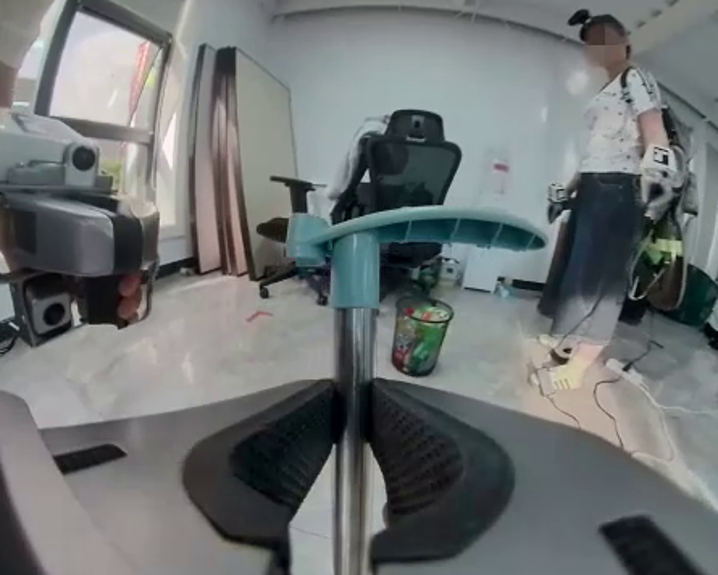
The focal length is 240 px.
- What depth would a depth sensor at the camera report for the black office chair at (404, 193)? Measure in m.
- 1.37 meters
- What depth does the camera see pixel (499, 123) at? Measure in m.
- 1.89 meters
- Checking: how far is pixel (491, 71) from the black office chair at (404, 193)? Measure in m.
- 1.96 meters
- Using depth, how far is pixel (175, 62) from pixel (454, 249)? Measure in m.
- 3.05 meters
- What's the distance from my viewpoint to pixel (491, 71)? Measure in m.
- 1.74 meters
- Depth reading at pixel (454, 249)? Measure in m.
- 2.30 meters
